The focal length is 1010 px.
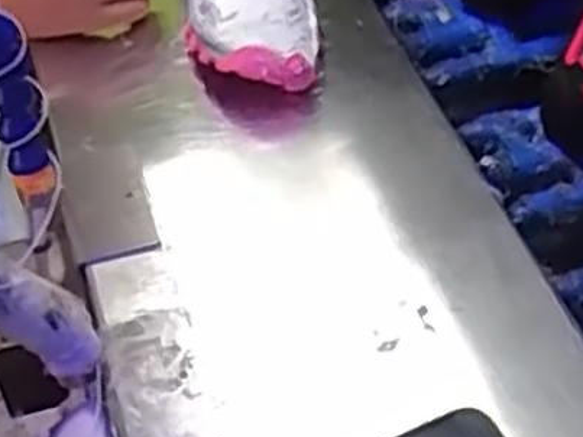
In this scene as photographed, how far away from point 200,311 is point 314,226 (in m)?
0.086

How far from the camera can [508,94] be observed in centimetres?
76.7

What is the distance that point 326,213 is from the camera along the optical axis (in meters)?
0.598

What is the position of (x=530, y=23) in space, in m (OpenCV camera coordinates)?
(0.177, -0.144, 0.761)

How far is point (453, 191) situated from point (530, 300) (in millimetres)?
85

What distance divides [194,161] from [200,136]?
1.08 inches

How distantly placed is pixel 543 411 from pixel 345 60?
0.979 ft

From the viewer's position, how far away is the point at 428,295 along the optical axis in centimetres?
55.7

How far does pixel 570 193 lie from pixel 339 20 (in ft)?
0.670

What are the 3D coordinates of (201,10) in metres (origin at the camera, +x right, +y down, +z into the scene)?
(-0.062, -0.143, 0.705)

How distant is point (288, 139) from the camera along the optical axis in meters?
0.662

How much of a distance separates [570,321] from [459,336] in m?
0.059

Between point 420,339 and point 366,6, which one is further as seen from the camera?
point 366,6

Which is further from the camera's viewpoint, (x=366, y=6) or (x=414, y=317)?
(x=366, y=6)

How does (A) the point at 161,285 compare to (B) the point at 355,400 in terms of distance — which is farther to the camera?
(A) the point at 161,285

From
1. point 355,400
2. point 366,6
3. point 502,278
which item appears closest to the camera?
point 355,400

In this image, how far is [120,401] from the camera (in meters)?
0.512

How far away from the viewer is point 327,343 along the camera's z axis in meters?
0.531

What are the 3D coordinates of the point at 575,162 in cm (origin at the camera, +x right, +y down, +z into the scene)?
(19.0, -3.7, 68.3)

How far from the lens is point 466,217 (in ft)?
1.914

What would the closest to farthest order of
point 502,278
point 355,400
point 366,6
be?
point 355,400, point 502,278, point 366,6

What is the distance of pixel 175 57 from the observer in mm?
723

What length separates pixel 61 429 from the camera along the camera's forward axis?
1.811 feet
